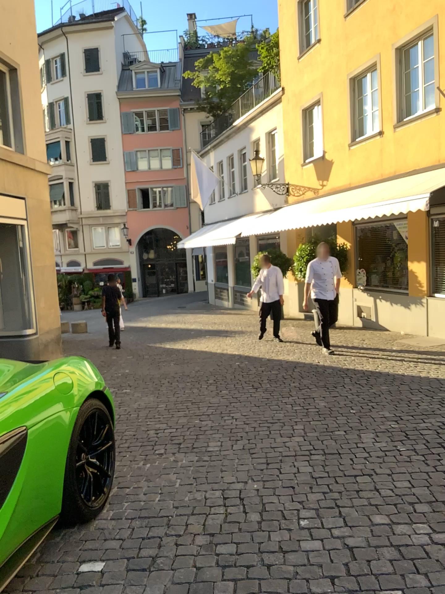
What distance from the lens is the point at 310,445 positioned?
3.78m

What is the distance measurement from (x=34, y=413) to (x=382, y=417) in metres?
2.98

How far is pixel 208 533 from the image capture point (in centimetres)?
257

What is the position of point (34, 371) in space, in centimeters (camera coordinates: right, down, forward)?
(-101, 44, 267)

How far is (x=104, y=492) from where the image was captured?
3021mm

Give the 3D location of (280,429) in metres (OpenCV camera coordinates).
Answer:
(0.50, 1.19, 4.22)

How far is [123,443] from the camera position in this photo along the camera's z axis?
13.6ft

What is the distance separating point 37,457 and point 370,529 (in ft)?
5.50

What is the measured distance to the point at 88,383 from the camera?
2.71 m

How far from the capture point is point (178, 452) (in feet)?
12.6

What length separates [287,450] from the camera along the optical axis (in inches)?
146

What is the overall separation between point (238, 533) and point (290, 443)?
140cm

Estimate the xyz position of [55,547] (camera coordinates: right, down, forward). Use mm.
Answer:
(-861, 1332, 2561)

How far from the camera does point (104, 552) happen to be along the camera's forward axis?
8.10 ft

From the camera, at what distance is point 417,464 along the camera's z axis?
10.7 ft
